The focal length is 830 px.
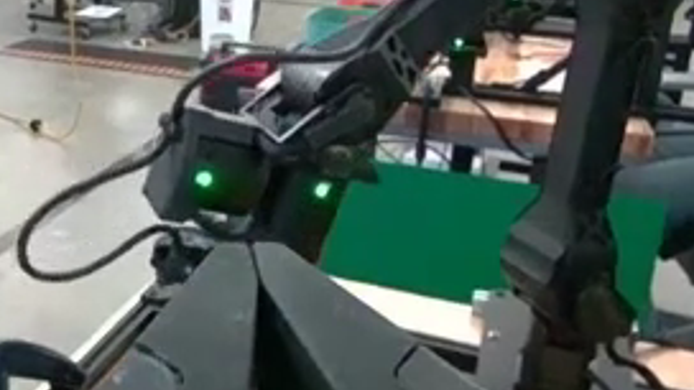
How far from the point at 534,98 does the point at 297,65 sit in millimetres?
1269

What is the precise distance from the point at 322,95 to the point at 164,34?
5.403 meters

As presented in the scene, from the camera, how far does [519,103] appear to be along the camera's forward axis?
1786 millimetres

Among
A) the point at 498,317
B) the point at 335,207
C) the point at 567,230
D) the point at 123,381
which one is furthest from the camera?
the point at 498,317

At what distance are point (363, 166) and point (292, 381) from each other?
499 mm

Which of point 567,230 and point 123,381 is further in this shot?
point 567,230

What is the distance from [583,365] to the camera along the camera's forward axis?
720 mm

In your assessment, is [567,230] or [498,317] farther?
[498,317]

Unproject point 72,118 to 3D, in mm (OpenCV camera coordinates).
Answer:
(-1465, -407, 4251)

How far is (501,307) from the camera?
84.3cm

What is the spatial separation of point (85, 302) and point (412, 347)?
264.5cm

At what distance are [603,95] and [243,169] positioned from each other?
280 millimetres

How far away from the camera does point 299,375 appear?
8.1cm

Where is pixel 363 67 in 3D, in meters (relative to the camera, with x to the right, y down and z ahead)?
(0.009, -0.084, 0.553)

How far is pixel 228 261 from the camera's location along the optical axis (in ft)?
0.322

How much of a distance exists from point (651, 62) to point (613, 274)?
0.566 feet

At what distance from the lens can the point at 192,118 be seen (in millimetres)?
533

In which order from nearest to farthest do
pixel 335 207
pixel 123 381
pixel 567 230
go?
pixel 123 381
pixel 335 207
pixel 567 230

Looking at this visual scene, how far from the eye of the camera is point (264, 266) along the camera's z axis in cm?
9.8

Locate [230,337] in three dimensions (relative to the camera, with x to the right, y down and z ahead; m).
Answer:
(-0.011, 0.013, 0.077)

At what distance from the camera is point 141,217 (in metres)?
3.215

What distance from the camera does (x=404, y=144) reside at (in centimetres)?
186.6
